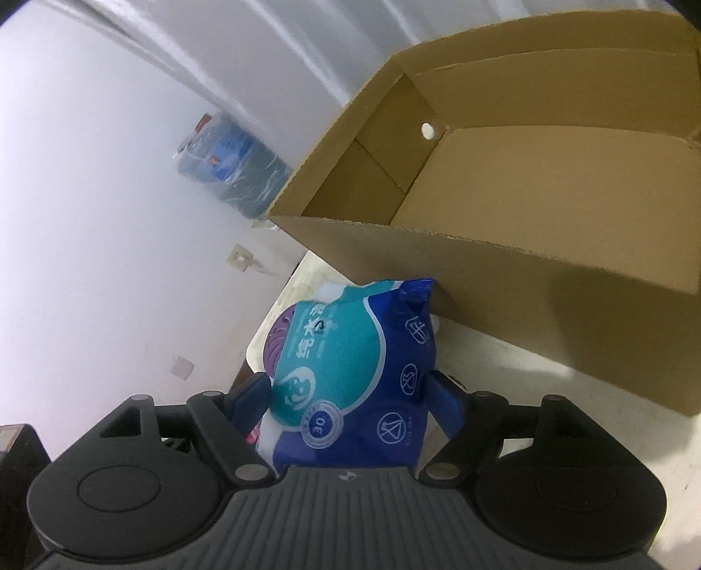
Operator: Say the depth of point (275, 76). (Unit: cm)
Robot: Point (275, 76) sits about 42.9 cm away.
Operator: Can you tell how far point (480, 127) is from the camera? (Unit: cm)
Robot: 30.0 cm.
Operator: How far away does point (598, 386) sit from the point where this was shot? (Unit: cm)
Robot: Around 14.6 cm.
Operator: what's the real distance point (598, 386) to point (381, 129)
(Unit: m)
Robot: Looks like 0.300 m.
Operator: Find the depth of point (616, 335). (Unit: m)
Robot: Around 0.098 m.
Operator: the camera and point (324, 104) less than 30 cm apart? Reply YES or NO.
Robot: NO.
